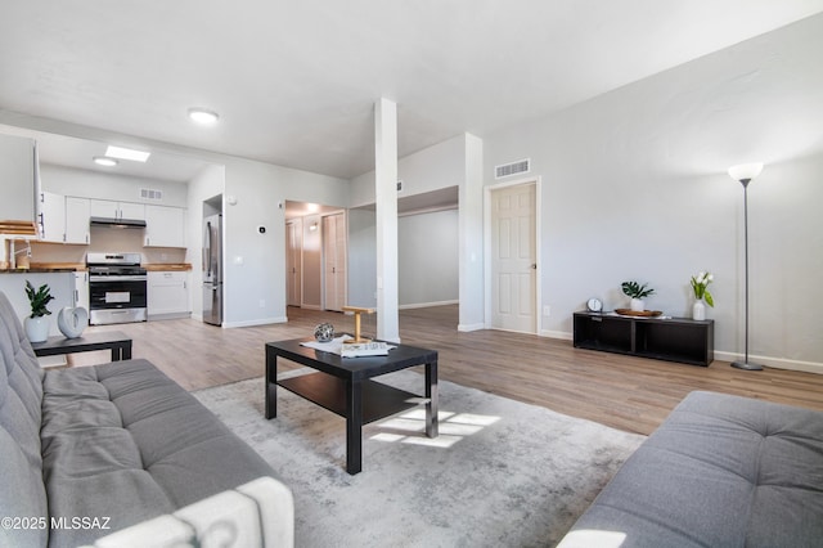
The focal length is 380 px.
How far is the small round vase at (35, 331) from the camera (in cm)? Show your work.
Edge pixels: (37, 316), (37, 343)
Physical span ≈ 16.3 cm
Apparent span = 343 − 316 = 27 px
Distance = focal length × physical span ÷ apparent span = 380 × 16.3 ÷ 27 = 229.4 cm
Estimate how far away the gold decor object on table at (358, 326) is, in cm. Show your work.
Edge pixels: (358, 306), (358, 343)
Physical span ≈ 20.9 cm
Apparent span = 343 − 306 = 37 px
Distance = focal length × physical span ÷ apparent span = 380 × 20.9 ÷ 37 = 214.6 cm
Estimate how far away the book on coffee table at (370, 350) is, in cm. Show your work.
Edge pixels: (339, 350), (394, 347)
Physical span ≈ 28.4 cm
Apparent span = √((394 − 339)² + (350 − 347)²) = 55 px
Distance = focal length × physical span ÷ apparent span = 380 × 28.4 ÷ 55 = 196.2 cm
